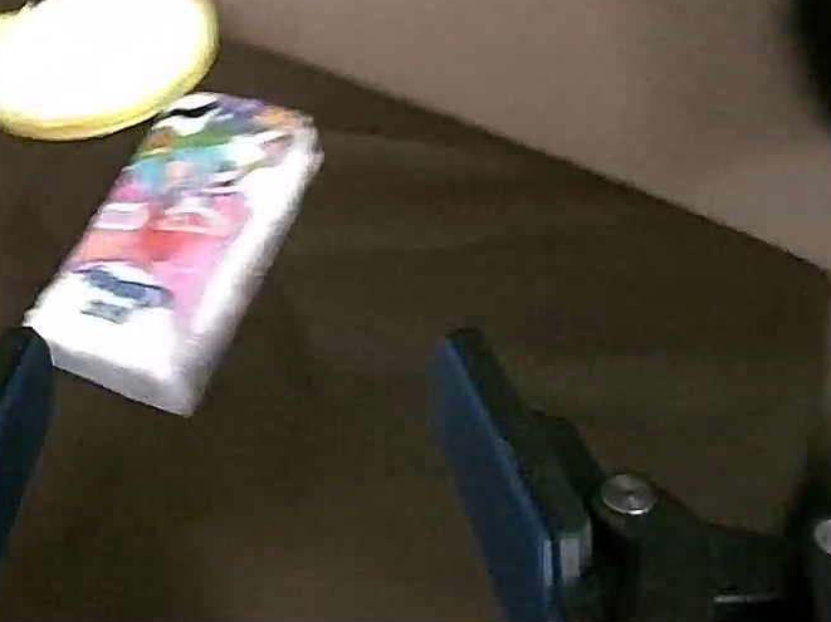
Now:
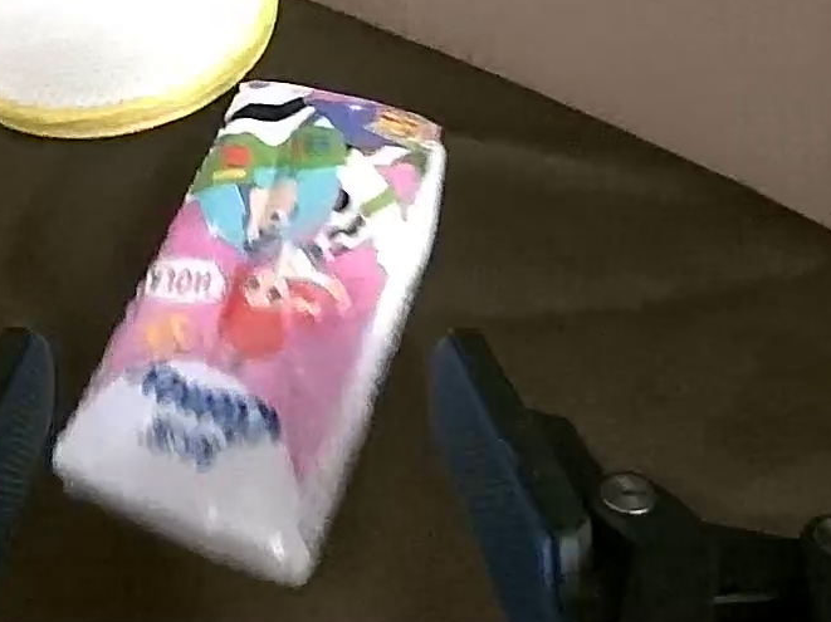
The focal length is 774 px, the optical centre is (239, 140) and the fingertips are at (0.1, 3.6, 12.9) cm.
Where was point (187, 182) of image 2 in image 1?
[126, 160]
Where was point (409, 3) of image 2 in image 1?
[306, 36]
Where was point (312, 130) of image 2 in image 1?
[218, 121]
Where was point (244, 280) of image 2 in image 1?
[156, 216]
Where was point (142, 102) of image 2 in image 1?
[113, 112]
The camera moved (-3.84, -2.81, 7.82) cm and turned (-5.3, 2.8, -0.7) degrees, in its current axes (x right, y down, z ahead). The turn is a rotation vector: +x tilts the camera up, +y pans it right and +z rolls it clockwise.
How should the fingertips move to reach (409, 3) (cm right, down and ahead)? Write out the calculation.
Same point in image 1: (306, 36)
Lens distortion: small
With the camera's turn undone = (306, 36) rotated by (5.3, -2.8, 0.7) degrees = (271, -37)
Shift in x = 271 − 409 = -138 px
Pixels from centre = 271 − 239 = 32 px
Depth = (focal length × move right − pixels from centre × move ahead) ÷ shift = (774 × (-3.84) − 32 × 7.82) ÷ (-138) = (-2972.16 − 250.24) ÷ (-138) = -3222.4 ÷ (-138) = 23.4 cm
Right of the camera ≈ 5.3 cm
Down from the camera ≈ -4.3 cm
From the fingertips = (right, down, depth) − fingertips = (5.3, -4.3, 23.4) − (0.1, 3.6, 12.9) = (5.2, -7.9, 10.5) cm
If I closed now, would that point be between the fingertips? no
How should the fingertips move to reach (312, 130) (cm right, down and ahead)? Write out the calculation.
Same point in image 1: (218, 121)
Lens distortion: small
With the camera's turn undone = (218, 121) rotated by (5.3, -2.8, 0.7) degrees = (180, 48)
Shift in x = 180 − 312 = -132 px
Pixels from centre = 180 − 239 = -59 px
Depth = (focal length × move right − pixels from centre × move ahead) ÷ shift = (774 × (-3.84) − (-59) × 7.82) ÷ (-132) = (-2972.16 − (-461.38)) ÷ (-132) = -2510.78 ÷ (-132) = 19.0 cm
Right of the camera = (x − centre x) × depth ÷ focal length = (312 − 239) × 19.0 ÷ 774 = 1.8 cm
Down from the camera = (y − centre y) × depth ÷ focal length = (130 − 140) × 19.0 ÷ 774 = -0.2 cm
From the fingertips = (right, down, depth) − fingertips = (1.8, -0.2, 19.0) − (0.1, 3.6, 12.9) = (1.7, -3.8, 6.1) cm
If I closed now, would that point be between the fingertips? no
